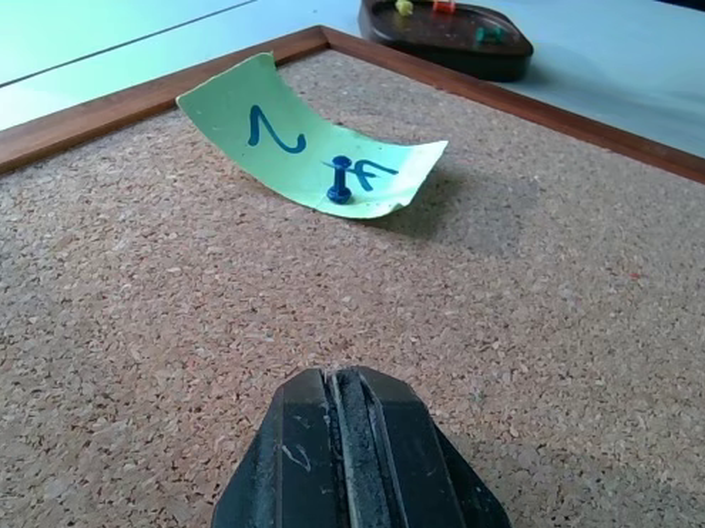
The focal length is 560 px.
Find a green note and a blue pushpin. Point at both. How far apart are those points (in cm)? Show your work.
Green note: pixel (245, 107), depth ≈ 17.9 cm
Blue pushpin: pixel (336, 192), depth ≈ 16.7 cm
Gap in the image plane ≈ 4.2 cm
Depth gap = 17.9 - 16.7 = 1.2 cm
Distance = sqrt(gap in the image plane^2 + depth gap^2) = sqrt(4.2^2 + 1.2^2) = 4.4 cm
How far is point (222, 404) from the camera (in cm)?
11.1
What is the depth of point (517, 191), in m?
0.184
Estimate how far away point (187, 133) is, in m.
0.188
